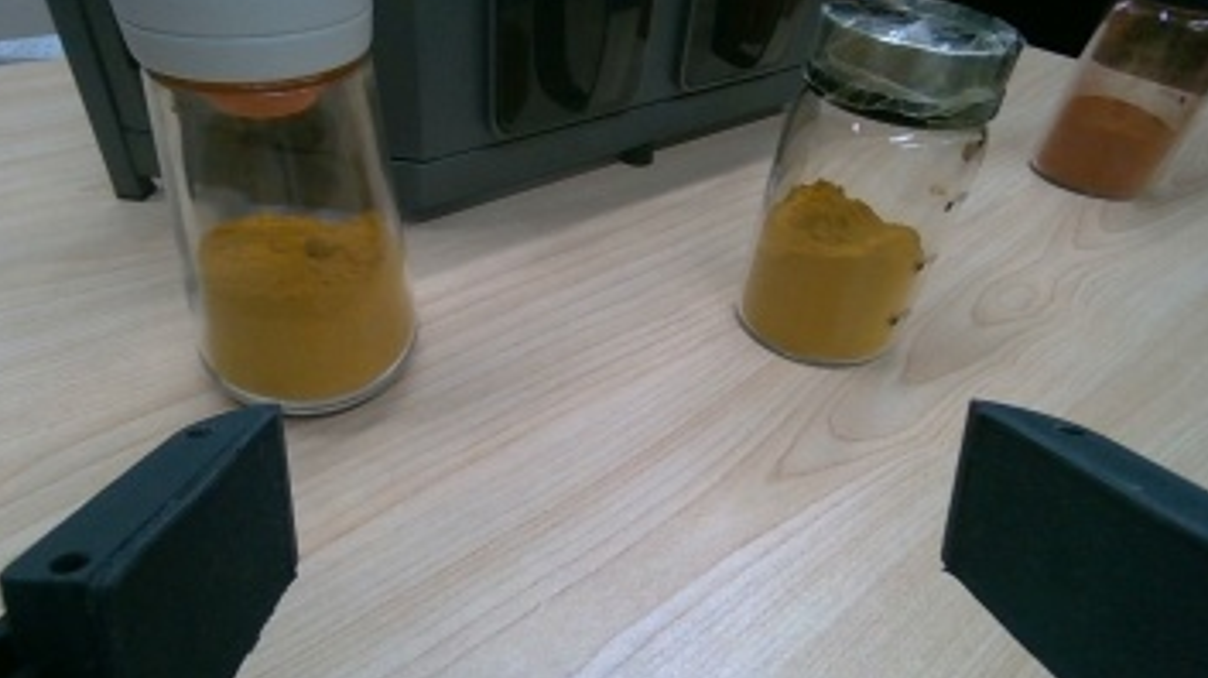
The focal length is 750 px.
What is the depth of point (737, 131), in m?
0.402
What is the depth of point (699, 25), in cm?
32.9
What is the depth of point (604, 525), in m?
0.195
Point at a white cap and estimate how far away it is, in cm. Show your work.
Location: (213, 29)
Endpoints: (121, 30), (371, 30)
Apparent span = 371 - 121 = 250 px
Actual span ≈ 5.2 cm
Depth = focal length × actual span / apparent span = 750 × 5.2 / 250 = 15.6 cm
